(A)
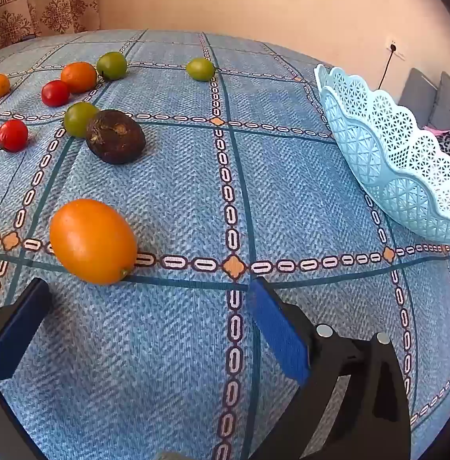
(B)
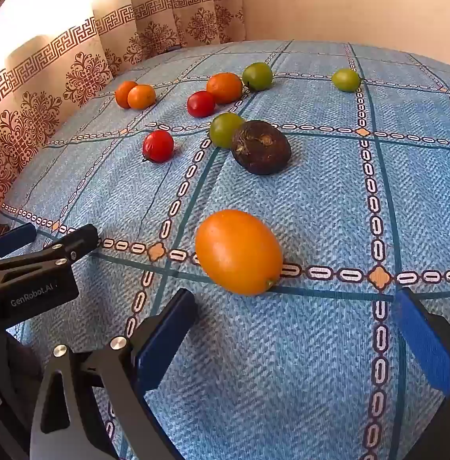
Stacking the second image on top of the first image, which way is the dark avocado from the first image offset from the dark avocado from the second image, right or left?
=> left
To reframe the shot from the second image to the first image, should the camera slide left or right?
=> right
